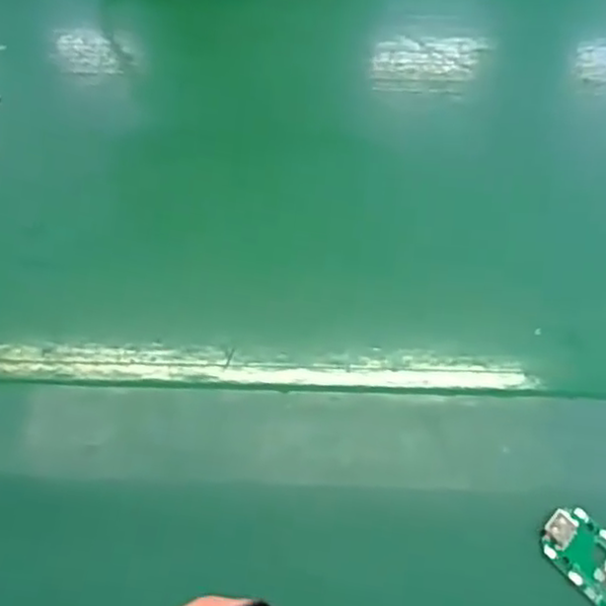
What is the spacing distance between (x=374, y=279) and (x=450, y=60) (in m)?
0.181

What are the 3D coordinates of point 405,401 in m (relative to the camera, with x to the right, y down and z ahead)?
(0.054, 0.052, 0.364)

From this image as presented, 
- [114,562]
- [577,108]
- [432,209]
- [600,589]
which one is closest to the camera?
[600,589]

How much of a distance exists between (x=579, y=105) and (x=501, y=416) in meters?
0.266

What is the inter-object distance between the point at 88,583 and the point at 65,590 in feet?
0.043

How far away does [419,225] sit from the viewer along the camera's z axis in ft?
1.809

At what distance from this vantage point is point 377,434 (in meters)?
0.352

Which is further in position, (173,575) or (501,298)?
(501,298)

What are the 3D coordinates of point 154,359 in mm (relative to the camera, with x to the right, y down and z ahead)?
(-84, 32, 383)

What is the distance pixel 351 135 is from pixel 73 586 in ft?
1.268

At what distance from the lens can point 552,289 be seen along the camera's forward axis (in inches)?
20.57

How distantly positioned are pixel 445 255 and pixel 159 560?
309 millimetres

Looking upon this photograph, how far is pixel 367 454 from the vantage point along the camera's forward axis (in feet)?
1.148

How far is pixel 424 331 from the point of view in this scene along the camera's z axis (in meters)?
0.552

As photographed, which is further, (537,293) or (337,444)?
(537,293)

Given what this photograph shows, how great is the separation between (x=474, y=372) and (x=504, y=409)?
26 millimetres

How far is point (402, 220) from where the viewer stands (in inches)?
21.80

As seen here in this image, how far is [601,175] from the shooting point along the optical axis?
0.499 m

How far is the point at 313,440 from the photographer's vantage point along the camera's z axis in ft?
1.164

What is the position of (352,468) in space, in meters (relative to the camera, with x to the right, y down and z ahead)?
(0.025, 0.084, 0.349)

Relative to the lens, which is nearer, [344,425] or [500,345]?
[344,425]

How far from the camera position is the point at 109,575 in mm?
418

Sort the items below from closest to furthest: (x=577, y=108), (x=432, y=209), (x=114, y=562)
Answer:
1. (x=114, y=562)
2. (x=577, y=108)
3. (x=432, y=209)
